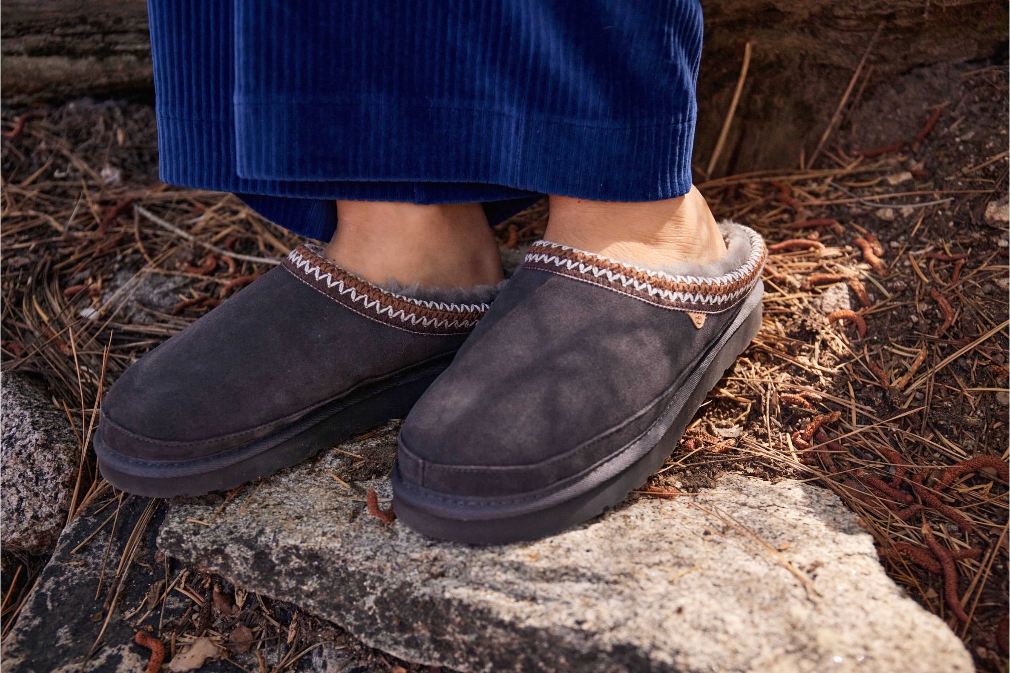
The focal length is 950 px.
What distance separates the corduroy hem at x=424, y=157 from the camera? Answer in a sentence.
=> The distance from the camera to the corduroy hem at x=424, y=157 is 45.8 cm.
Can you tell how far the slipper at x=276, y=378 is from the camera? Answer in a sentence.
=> From where the picture was taken, the slipper at x=276, y=378 is about 48.9 cm away.
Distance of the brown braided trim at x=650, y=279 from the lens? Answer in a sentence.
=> In this image, the depth of the brown braided trim at x=650, y=279 is roughly 48.5 cm.
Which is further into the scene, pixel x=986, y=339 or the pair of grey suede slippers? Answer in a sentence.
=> Given pixel x=986, y=339 and the pair of grey suede slippers, the farther one from the lens is pixel x=986, y=339.
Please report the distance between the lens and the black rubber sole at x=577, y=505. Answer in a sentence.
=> In this image, the depth of the black rubber sole at x=577, y=505 is roughly 45.4 cm.
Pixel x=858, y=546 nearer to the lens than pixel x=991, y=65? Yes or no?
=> yes
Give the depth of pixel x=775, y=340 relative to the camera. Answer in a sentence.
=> Along the camera's viewing axis, pixel x=775, y=340 is 58.8 cm out.
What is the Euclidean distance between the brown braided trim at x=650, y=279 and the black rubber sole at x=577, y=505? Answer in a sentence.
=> The distance of the brown braided trim at x=650, y=279 from the black rubber sole at x=577, y=505 is about 12.1 cm.
